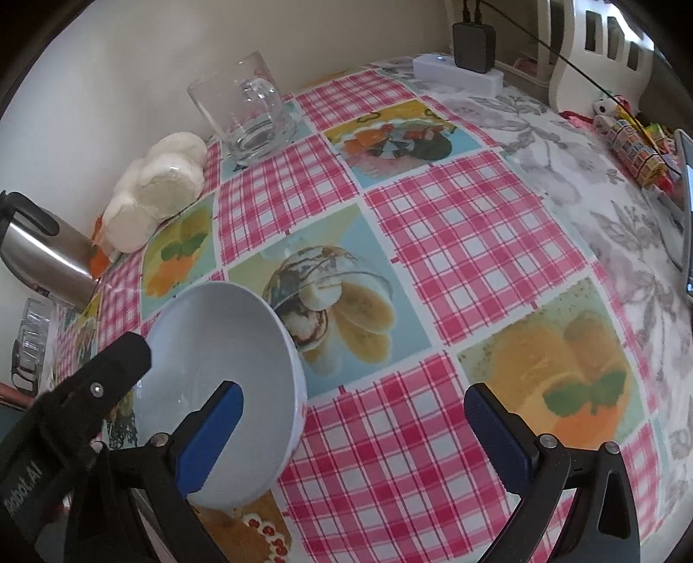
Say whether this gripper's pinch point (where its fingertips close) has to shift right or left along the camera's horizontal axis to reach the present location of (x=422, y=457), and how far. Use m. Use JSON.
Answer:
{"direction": "right", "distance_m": 0.036}

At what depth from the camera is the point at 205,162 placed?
0.890 feet

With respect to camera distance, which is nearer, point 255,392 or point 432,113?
point 255,392

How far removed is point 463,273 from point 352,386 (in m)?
0.093

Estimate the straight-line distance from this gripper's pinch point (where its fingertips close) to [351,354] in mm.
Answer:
22

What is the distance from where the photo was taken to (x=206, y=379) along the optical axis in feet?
0.454

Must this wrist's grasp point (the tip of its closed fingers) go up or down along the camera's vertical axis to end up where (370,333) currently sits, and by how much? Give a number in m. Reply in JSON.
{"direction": "up", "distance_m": 0.020}

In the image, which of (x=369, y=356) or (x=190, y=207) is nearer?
(x=369, y=356)

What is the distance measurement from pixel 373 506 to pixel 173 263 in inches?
10.39

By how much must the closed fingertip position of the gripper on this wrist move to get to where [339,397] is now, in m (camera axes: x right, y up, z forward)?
(-0.008, -0.015, 0.014)

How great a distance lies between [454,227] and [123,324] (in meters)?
0.336

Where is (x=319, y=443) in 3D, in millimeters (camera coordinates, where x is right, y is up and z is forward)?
(-18, -78, 136)

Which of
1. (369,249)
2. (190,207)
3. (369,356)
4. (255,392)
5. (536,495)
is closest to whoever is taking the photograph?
(536,495)

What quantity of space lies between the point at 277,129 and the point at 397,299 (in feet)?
0.717

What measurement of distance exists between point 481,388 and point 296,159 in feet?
0.798

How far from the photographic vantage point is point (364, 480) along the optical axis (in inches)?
4.84

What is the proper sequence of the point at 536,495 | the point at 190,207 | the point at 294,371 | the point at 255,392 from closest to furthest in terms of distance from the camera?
the point at 536,495, the point at 294,371, the point at 255,392, the point at 190,207

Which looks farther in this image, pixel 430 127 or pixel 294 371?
pixel 430 127

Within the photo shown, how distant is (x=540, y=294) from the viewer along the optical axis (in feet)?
0.434

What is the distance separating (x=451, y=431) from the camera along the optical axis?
0.122m

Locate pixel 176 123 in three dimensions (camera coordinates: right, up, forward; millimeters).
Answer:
(-295, 307, 296)

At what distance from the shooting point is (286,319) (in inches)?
6.60

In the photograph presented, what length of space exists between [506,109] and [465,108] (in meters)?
0.053

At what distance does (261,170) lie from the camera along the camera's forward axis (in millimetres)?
235

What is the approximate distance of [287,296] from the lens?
173mm

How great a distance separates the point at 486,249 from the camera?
151 millimetres

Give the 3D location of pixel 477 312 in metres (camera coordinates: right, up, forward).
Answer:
(0.072, -0.004, 0.139)
